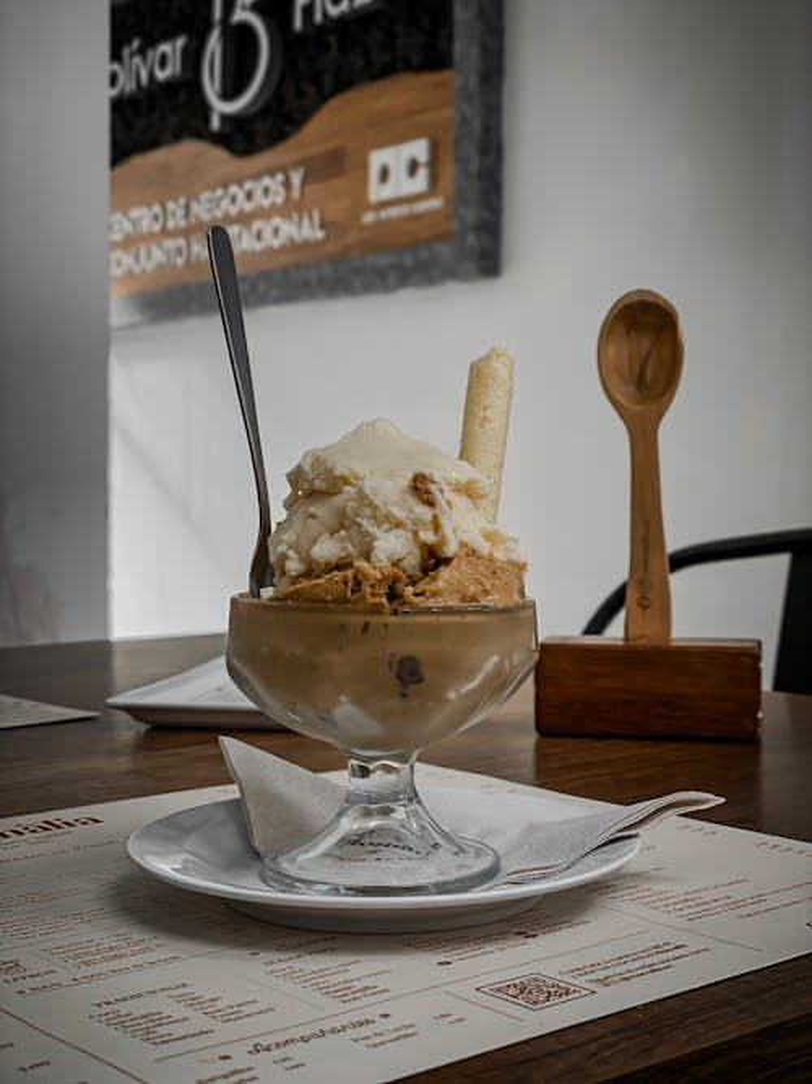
Estimate how far from the lens the white ceramic plate near x=246, y=880 is.
A. 724 millimetres
B. 372 millimetres
A
Longest visible extent of the white ceramic plate near x=246, y=880?
A. 267 millimetres
B. 161 millimetres
B
Determine the length of the wooden block stand.
A. 182 millimetres
B. 111 millimetres
B
In the real world, how long is the large wooden spoon near x=640, y=410?
A. 177 millimetres
B. 122 millimetres
A
How wide is the glass dessert cup where the fingers would close on it?
A. 93 millimetres
B. 166 millimetres
A
